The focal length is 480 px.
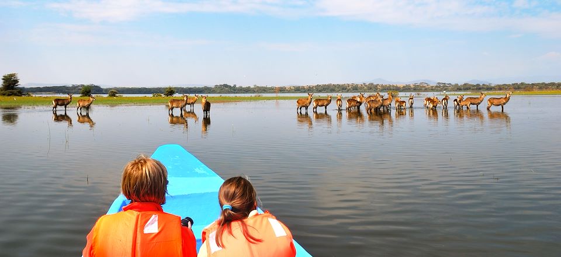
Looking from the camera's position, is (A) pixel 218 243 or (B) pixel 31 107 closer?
(A) pixel 218 243

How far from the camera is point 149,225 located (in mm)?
3428

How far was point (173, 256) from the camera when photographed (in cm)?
355

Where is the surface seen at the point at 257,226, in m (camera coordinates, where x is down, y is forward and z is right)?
(0.67, 3.32, -0.16)

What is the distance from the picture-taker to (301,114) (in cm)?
3597

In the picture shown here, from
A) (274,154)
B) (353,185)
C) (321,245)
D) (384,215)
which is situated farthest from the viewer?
(274,154)

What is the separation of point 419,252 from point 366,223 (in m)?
1.24

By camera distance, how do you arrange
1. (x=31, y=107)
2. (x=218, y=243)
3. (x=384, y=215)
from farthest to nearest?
(x=31, y=107) > (x=384, y=215) > (x=218, y=243)

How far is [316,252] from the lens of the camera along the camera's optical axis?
625 centimetres

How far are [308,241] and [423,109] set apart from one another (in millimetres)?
37311

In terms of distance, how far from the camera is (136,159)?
3.49 m

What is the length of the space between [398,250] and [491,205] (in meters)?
2.92

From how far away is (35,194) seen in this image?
946 cm

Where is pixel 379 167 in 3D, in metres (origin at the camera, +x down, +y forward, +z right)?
(0.97, 12.05, 2.47)

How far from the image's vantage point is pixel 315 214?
7902 millimetres

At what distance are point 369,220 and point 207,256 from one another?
451 cm

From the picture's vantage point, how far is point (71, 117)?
108 ft

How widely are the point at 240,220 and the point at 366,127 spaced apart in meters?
20.7

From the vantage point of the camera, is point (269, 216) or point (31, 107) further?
point (31, 107)

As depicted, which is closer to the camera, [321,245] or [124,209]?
[124,209]

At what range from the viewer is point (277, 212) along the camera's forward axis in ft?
26.0

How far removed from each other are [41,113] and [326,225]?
36.8 meters

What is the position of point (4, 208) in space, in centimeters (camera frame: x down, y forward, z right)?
(142, 858, -489)
